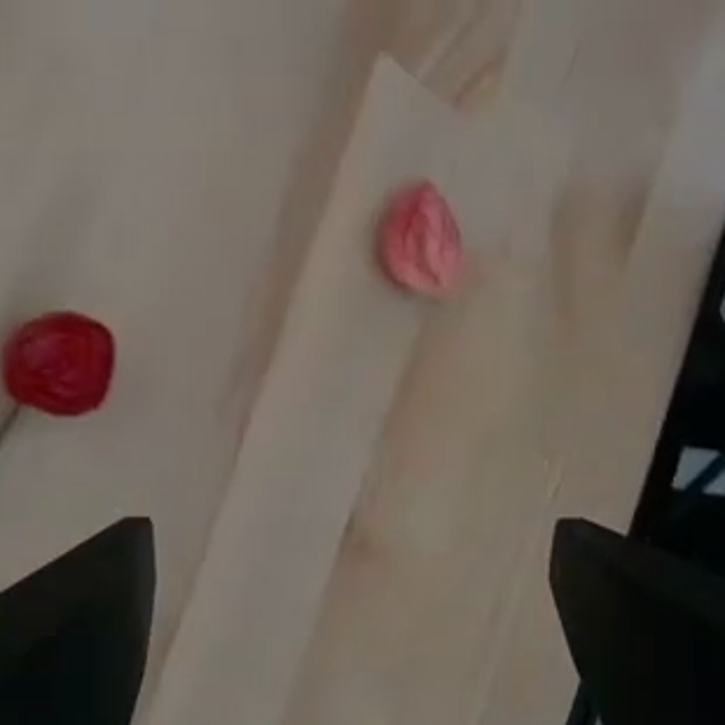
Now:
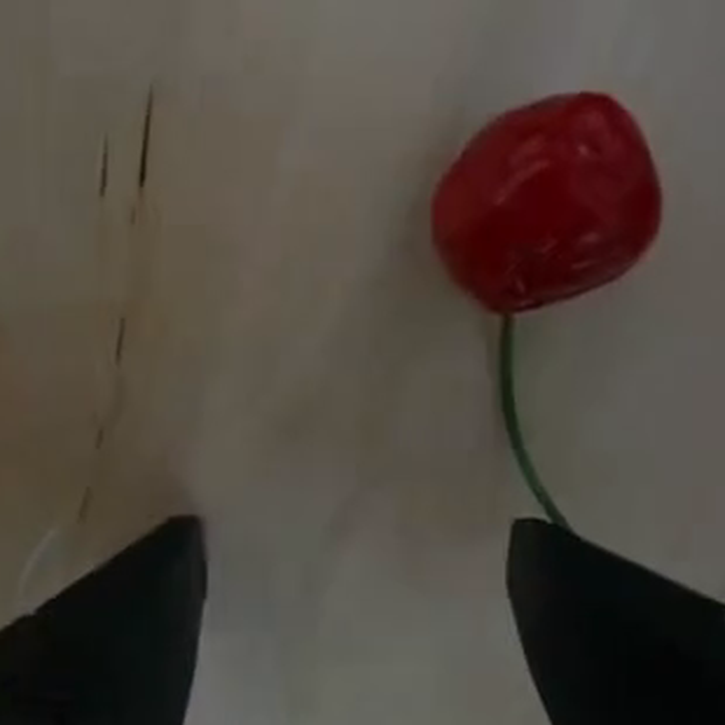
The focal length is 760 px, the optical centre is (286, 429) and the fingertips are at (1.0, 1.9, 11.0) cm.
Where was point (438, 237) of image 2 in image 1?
[2, 370]
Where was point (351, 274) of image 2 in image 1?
out of view
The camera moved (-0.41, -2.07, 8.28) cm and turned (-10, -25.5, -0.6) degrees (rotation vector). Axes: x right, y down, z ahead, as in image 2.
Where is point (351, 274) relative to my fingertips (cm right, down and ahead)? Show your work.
In image 1: out of view, so can't triangulate
Estimated depth: about 9.8 cm
Right of the camera = (x - centre x) * depth / focal length = (351 - 286) * 9.8 / 760 = 0.8 cm
Down from the camera = (y - centre y) * depth / focal length = (274 - 429) * 9.8 / 760 = -2.0 cm
From the fingertips = (right, down, depth) - fingertips = (0.8, -2.0, 9.8) - (1.0, 1.9, 11.0) = (-0.2, -3.9, -1.2) cm
Is that point where the fingertips would close? no
